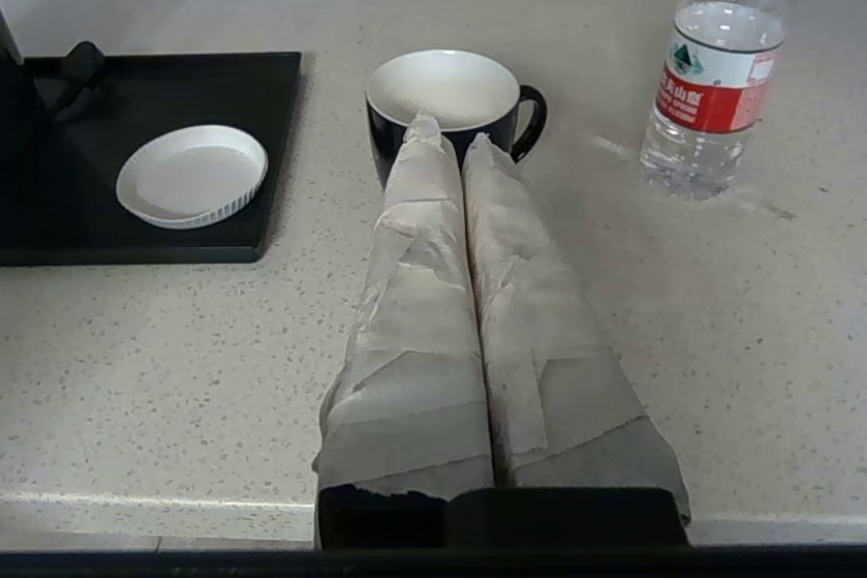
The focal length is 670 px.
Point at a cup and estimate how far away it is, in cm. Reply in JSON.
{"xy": [444, 93], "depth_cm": 45.3}
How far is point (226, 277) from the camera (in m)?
0.410
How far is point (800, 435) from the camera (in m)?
0.328
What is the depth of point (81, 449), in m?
0.329
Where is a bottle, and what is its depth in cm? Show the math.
Location: (719, 40)
Endpoints: (675, 7), (782, 41)
Apparent size = sqrt((782 - 675)^2 + (41 - 7)^2) = 112 px
Real size: about 6.2 cm
Distance = focal length * real size / apparent size = 670 * 6.2 / 112 = 37.1 cm
